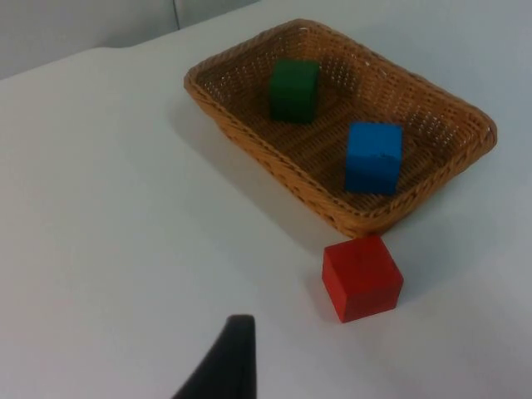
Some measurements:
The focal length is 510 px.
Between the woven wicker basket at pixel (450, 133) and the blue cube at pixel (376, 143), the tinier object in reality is the blue cube.
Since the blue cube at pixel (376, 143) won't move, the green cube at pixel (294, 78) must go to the right in the image to meet it.
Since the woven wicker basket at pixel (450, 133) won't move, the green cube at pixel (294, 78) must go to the right in the image to meet it.
